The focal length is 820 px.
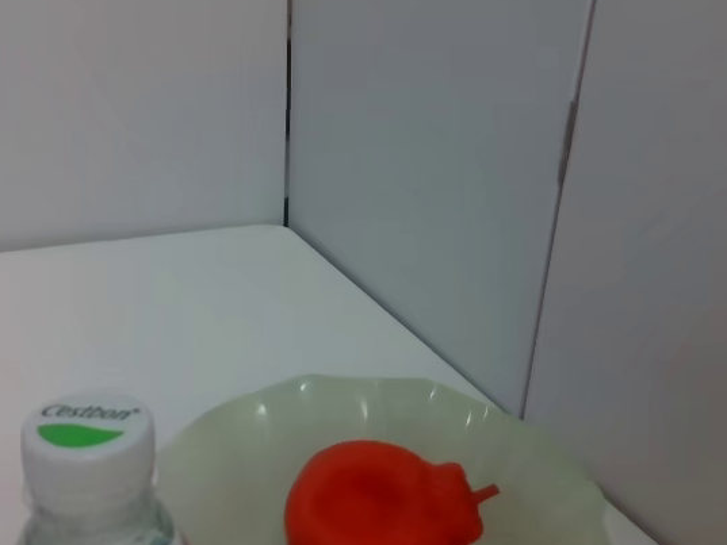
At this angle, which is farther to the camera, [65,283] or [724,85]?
[65,283]

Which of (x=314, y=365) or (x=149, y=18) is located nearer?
(x=314, y=365)

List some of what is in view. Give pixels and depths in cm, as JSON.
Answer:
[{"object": "green fruit plate", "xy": [538, 467], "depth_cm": 41.6}, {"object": "bottle", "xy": [90, 501], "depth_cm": 20.2}, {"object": "red-orange fruit", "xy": [382, 519], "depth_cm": 36.9}]

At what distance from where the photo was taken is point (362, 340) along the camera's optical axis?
0.63m

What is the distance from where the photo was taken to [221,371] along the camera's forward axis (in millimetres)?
577

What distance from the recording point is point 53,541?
0.685ft

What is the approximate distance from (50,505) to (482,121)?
39.2 centimetres

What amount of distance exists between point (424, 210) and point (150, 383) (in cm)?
23.1

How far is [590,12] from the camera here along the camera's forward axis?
0.43m

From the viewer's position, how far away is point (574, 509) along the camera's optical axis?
39.2 cm

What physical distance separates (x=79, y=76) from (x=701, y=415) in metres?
0.57

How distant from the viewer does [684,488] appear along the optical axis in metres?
0.42

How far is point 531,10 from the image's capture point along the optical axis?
0.47m

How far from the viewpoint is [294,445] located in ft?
1.46

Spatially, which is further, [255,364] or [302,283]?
[302,283]

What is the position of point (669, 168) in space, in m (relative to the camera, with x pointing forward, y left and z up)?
(0.398, -0.148, 0.050)

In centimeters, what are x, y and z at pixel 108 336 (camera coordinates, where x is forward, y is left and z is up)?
(61.4, 18.9, -4.7)

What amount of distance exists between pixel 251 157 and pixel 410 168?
0.25m
